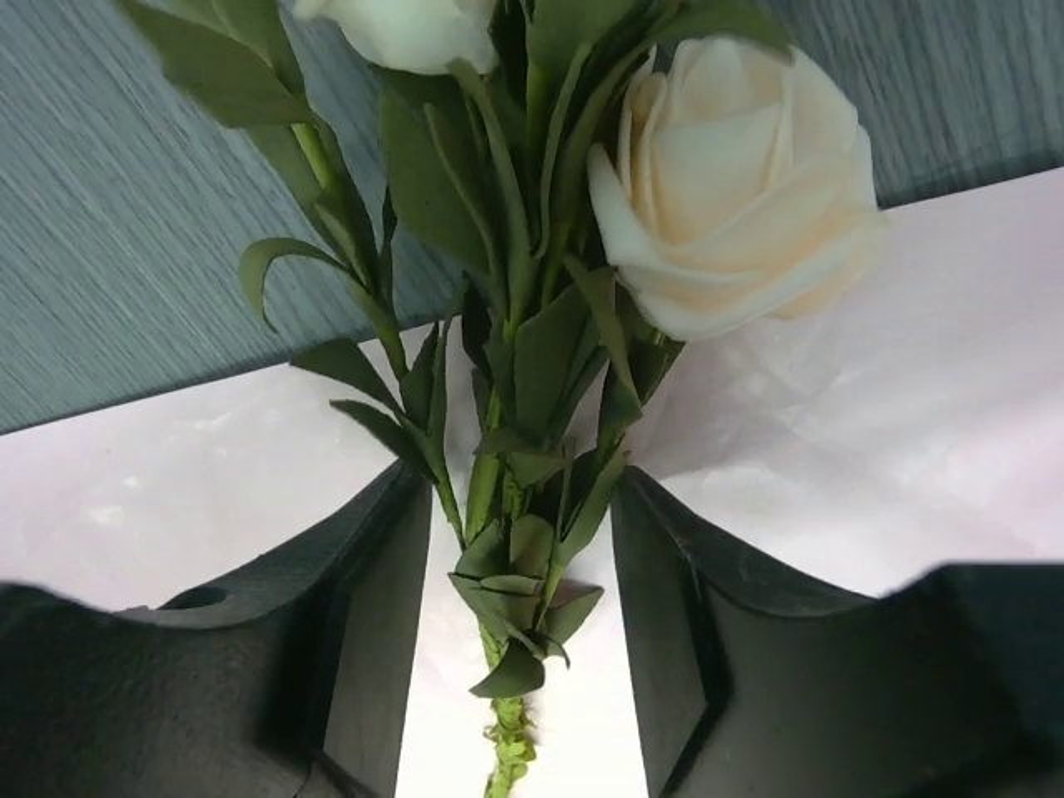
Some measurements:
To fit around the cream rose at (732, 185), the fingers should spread 4 centimetres.
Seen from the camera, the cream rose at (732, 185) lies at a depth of 9 centimetres.
